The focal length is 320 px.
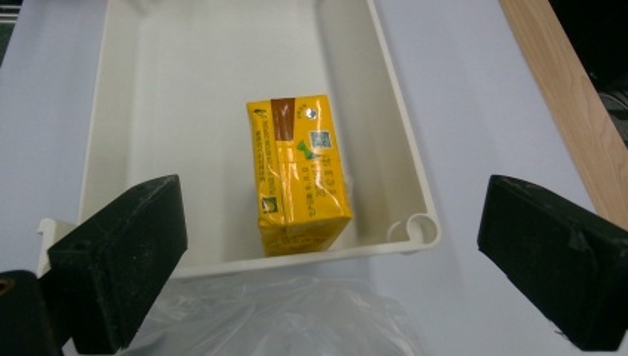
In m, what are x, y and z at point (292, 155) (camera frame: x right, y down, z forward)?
(-0.009, -0.010, 0.142)

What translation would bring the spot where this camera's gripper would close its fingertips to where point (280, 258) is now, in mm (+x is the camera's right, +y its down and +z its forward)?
(-24, 32, 41)

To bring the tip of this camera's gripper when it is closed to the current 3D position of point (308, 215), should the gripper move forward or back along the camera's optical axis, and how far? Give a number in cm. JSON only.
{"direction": "forward", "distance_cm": 2.1}

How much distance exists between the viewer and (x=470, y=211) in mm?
262

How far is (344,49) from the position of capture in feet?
0.903

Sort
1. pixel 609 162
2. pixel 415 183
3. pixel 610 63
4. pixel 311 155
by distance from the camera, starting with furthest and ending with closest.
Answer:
1. pixel 610 63
2. pixel 609 162
3. pixel 415 183
4. pixel 311 155

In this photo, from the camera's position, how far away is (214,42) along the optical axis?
0.997 feet

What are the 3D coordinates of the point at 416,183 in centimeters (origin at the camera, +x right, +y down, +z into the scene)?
(5.8, 0.3, 17.9)

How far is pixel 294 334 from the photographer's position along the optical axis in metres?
0.198

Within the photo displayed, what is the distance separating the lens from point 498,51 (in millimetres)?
340

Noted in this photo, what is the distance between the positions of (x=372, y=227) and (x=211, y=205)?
0.120 meters

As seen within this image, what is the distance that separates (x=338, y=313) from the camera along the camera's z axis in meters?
0.214

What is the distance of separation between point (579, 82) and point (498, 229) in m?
0.389

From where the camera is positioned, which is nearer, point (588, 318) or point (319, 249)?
point (588, 318)

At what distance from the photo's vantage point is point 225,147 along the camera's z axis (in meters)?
0.260

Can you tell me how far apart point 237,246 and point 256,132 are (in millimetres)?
111

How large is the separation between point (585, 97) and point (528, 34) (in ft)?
0.317

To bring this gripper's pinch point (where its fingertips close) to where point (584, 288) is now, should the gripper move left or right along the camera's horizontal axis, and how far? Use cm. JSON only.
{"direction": "right", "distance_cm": 4.4}

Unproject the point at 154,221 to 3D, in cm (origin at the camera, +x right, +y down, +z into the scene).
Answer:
(-3.7, 1.0, 7.6)

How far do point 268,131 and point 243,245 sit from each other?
112 millimetres

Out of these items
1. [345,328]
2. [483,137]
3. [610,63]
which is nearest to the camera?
[345,328]

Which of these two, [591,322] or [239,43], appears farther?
[239,43]

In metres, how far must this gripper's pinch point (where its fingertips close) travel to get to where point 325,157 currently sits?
0.035

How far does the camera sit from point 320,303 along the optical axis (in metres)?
0.213

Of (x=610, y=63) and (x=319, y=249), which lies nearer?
(x=319, y=249)

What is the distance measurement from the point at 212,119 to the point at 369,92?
13.1cm

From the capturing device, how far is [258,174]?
0.139 meters
